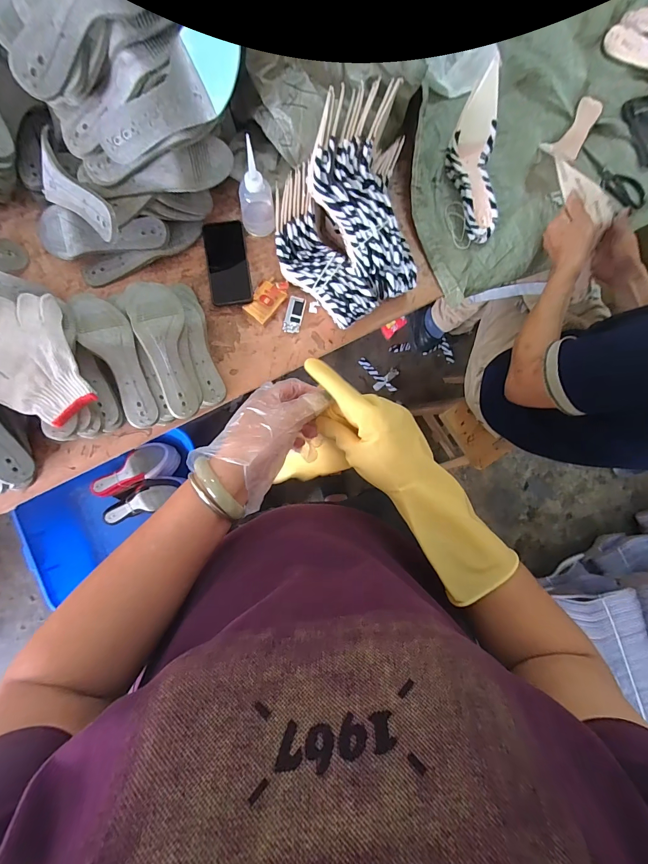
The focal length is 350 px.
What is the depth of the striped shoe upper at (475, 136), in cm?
66.0
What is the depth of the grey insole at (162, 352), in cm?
59.7
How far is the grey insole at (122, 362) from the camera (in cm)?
59.7
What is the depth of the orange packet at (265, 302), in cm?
68.1
